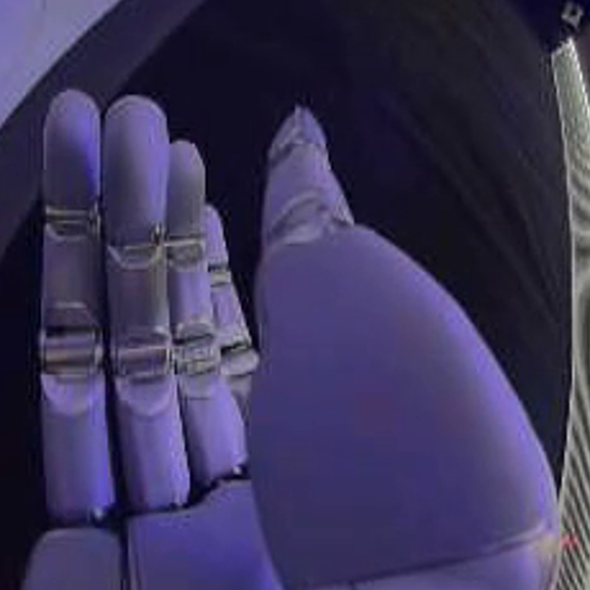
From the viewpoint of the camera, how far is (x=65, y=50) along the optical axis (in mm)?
155

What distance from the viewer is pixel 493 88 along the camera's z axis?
109.9 cm

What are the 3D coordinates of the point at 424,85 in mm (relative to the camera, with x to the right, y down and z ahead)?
(365, -470, 860)

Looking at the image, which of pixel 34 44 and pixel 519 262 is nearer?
pixel 34 44

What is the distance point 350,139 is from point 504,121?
32.18 inches

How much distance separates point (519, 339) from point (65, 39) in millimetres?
1101

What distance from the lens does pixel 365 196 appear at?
2.237 ft

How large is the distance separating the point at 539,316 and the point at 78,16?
1.259 metres

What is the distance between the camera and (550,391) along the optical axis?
947 millimetres

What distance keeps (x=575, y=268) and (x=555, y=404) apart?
21.67 inches

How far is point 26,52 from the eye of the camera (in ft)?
0.418

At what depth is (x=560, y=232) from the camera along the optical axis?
1.190 metres

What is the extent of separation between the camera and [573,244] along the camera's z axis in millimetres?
1226

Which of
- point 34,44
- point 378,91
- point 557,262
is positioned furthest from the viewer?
point 557,262

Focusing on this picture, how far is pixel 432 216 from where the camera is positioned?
0.774m

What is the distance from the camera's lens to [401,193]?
0.735 meters

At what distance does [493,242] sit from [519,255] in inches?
6.35

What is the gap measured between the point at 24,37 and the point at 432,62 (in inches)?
42.14

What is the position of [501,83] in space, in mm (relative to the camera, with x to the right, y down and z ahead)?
(843, -684, 1149)

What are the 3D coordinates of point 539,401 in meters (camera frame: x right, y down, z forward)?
(0.764, 0.279, 0.905)

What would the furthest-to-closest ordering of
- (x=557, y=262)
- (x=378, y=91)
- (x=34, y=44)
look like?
(x=557, y=262)
(x=378, y=91)
(x=34, y=44)
